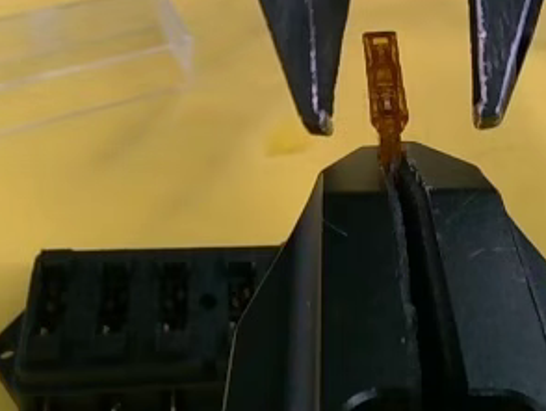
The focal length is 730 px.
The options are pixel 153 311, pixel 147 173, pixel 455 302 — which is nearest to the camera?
pixel 455 302

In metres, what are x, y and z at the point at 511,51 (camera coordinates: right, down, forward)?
(0.030, -0.020, 0.090)

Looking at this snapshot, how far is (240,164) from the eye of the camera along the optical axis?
254 millimetres

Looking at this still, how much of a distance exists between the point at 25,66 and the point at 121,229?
0.273 ft

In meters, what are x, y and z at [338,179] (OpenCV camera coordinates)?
(0.007, -0.003, 0.082)

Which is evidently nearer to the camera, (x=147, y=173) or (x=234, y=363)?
(x=234, y=363)

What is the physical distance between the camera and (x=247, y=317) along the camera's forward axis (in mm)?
71

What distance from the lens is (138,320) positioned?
0.181m

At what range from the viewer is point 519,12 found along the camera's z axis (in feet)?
0.295

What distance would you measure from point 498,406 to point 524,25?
0.167ft

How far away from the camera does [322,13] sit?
0.312 feet

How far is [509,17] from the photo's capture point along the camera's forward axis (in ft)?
0.295

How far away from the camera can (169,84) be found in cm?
27.4

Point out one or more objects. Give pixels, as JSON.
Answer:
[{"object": "clear rectangular plastic cover", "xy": [51, 62]}]

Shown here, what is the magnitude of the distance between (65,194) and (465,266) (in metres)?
0.192

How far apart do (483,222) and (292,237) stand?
0.019m

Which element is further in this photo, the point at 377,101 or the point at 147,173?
the point at 147,173

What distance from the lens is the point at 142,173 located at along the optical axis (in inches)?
9.75
